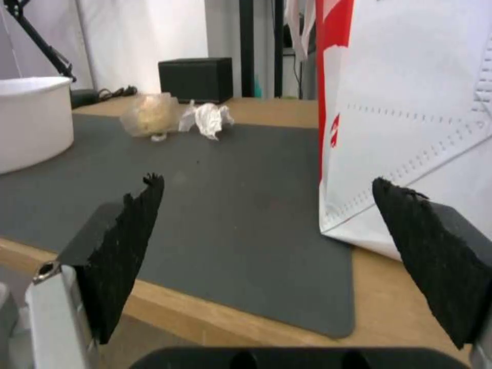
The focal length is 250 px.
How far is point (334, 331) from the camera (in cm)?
16.9
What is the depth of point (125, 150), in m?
0.458
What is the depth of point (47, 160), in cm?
43.8
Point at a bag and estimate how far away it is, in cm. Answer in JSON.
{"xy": [405, 64], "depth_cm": 17.7}
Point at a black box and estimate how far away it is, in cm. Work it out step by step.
Location: (202, 80)
Edges: (160, 82), (232, 79)
Size in the image = √((232 - 160)² + (82 - 79)²) = 72 px
Physical size ≈ 22.4 cm
Depth = focal length · physical size / size in the image = 250 · 22.4 / 72 = 77.8 cm
